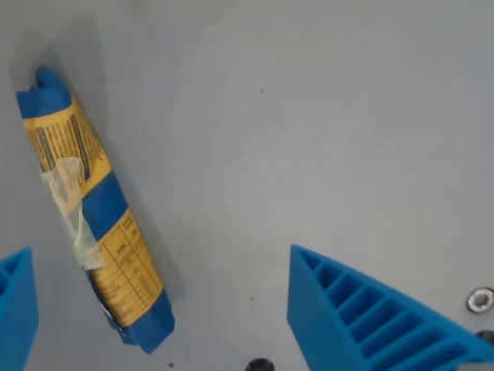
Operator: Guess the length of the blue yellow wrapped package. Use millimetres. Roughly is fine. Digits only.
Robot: 152
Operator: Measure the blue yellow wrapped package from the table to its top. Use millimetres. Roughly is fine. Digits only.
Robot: 36
